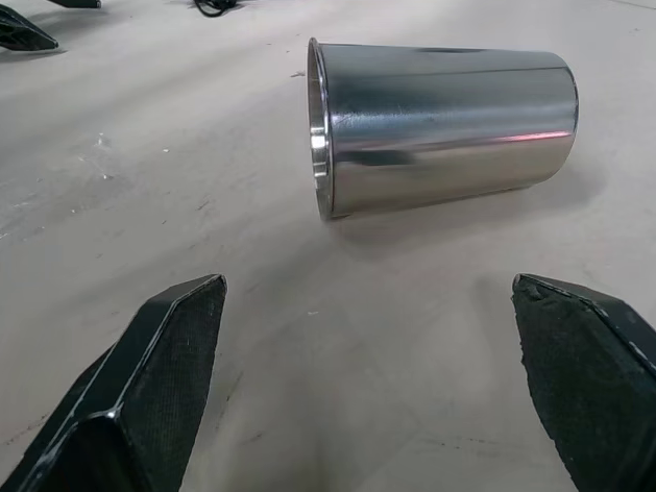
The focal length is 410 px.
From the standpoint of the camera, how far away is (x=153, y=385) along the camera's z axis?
0.206ft

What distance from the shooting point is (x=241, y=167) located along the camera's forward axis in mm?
167

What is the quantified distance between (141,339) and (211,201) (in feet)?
0.313

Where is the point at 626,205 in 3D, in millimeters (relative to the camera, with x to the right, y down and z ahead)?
(101, -14, 137)

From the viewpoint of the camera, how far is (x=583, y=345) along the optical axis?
0.233ft

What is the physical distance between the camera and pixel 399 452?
0.294ft

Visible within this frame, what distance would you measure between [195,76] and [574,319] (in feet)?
0.750

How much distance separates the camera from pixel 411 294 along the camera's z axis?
0.387 feet

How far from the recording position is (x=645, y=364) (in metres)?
0.060

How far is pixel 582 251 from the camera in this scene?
0.410 feet

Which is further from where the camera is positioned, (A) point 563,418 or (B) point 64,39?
(B) point 64,39

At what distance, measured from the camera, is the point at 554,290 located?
8.2cm

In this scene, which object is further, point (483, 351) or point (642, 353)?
point (483, 351)

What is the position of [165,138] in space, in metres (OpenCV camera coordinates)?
(-0.075, -0.050, 0.188)

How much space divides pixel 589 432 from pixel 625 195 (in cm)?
10.6

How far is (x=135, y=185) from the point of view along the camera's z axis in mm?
165

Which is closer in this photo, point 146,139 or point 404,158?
point 404,158

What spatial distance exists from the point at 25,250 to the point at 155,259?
51mm

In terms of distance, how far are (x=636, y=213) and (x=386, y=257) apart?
8.6 centimetres

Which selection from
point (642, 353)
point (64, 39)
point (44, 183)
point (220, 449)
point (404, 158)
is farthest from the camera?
point (64, 39)

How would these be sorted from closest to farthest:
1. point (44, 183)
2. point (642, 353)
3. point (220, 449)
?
point (642, 353) < point (220, 449) < point (44, 183)

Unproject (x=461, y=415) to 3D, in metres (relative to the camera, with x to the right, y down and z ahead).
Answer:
(0.031, 0.039, 0.094)

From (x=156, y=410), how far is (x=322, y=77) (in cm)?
9.5
